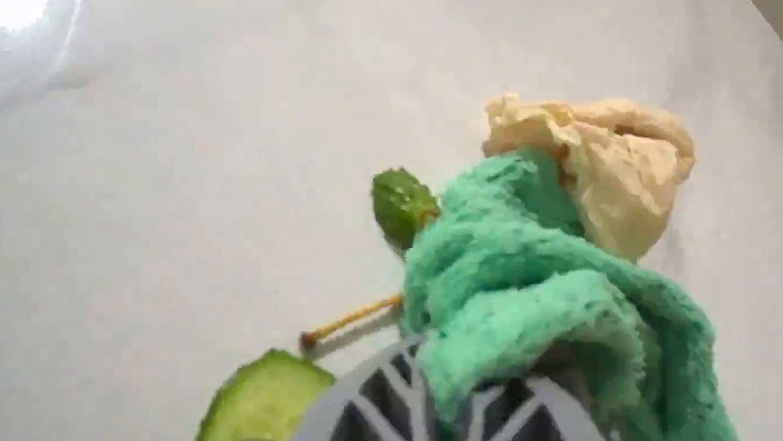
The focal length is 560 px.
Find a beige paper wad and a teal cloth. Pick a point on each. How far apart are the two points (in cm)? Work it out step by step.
Beige paper wad: pixel (611, 164), depth ~ 14.7 cm
Teal cloth: pixel (532, 301), depth ~ 10.0 cm
Gap across the image ~ 3.9 cm
Depth gap = 14.7 - 10.0 = 4.7 cm
Total distance = sqrt(gap across the image**2 + depth gap**2) = sqrt(3.9**2 + 4.7**2) = 6.1 cm
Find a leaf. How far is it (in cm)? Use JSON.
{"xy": [402, 200], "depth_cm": 13.5}
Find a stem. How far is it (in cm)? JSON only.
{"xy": [349, 321], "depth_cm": 11.3}
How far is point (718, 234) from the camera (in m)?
0.242
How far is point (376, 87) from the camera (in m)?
0.160
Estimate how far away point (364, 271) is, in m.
0.124
